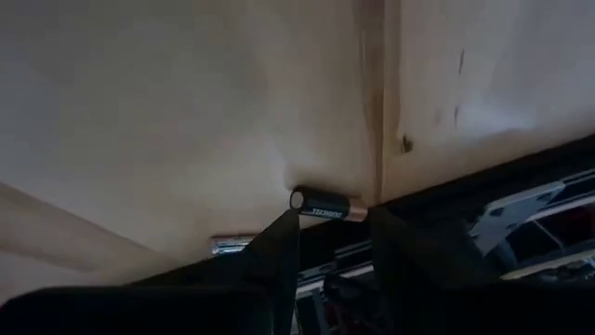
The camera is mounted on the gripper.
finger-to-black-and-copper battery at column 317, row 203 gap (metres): 0.05
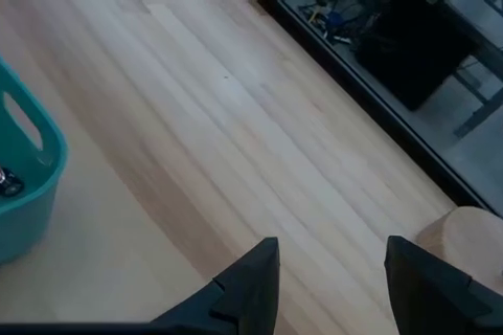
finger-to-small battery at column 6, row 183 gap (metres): 0.17
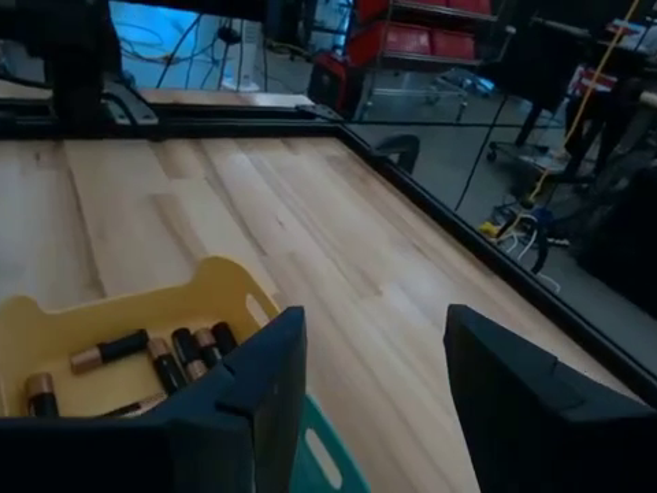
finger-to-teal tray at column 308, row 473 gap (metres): 0.17
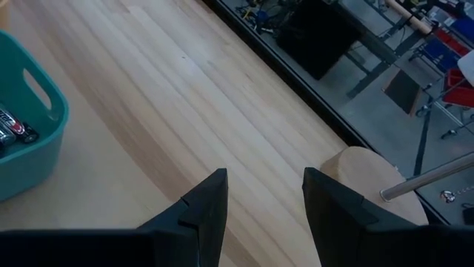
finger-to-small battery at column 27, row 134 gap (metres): 0.18
